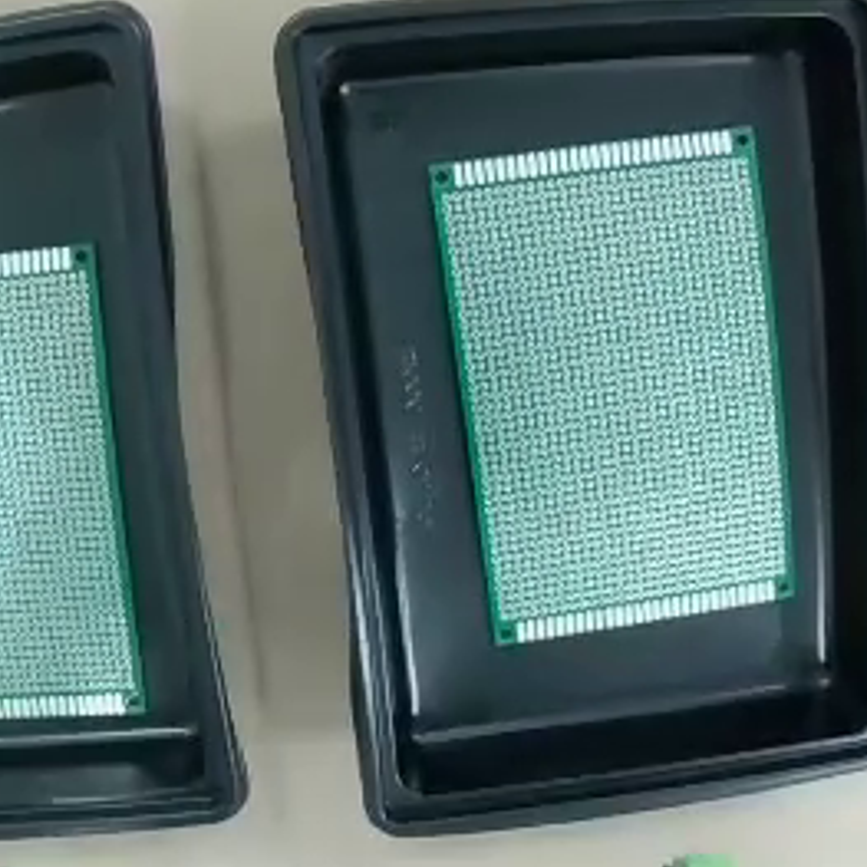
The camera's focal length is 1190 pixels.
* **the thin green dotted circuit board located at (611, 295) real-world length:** 11.9 centimetres.
